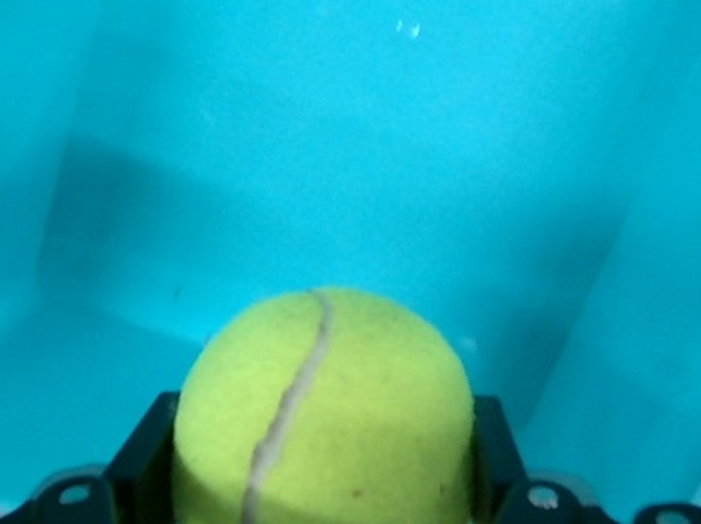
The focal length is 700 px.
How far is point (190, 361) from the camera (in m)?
0.282
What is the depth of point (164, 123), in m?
0.275
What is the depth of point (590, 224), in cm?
30.0
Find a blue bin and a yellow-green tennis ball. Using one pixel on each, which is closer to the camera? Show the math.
Blue bin: pixel (545, 45), depth ~ 27.6 cm
Yellow-green tennis ball: pixel (325, 420), depth ~ 12.8 cm
Comparison: 12.8 < 27.6
Answer: yellow-green tennis ball
